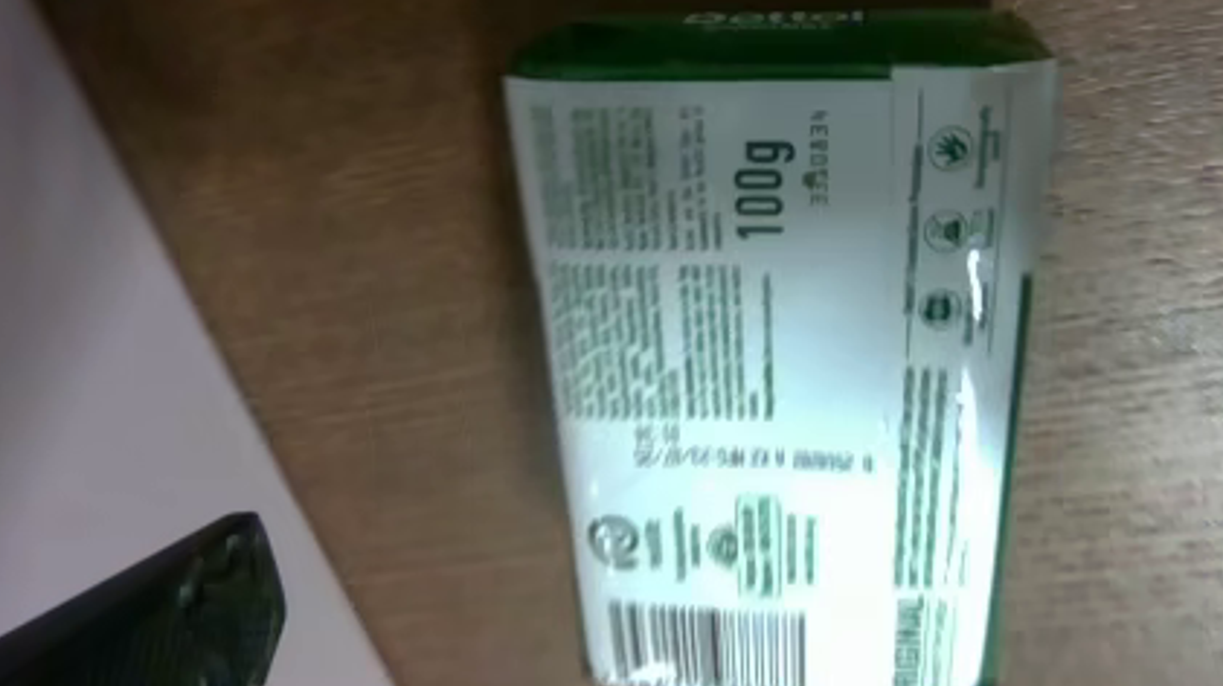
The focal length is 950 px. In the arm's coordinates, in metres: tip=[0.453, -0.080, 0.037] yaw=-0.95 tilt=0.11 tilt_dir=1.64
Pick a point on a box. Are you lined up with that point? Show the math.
Box: at (785, 161)
Spot straight below the gripper: (742, 466)
Offset right in the image ≈ 0.005 m
Offset up in the image ≈ 0.037 m
Image right, in the arm's axes = (cos(yaw), sin(yaw)) = (cos(-0.95), sin(-0.95)) = (0.582, -0.813)
Image up, in the arm's axes = (-sin(yaw), cos(yaw)) = (0.813, 0.582)
Move = offset right × image right + offset up × image up = 0.005 × (0.582, -0.813) + 0.037 × (0.813, 0.582) = (0.033, 0.017) m
Target = tip + move = (0.453, -0.080) + (0.033, 0.017) = (0.486, -0.063) m
Distance to move = √(0.033² + 0.017²) = 0.037 m
Lined up (within 0.02 m)? 0.037 ≥ 0.02, so no
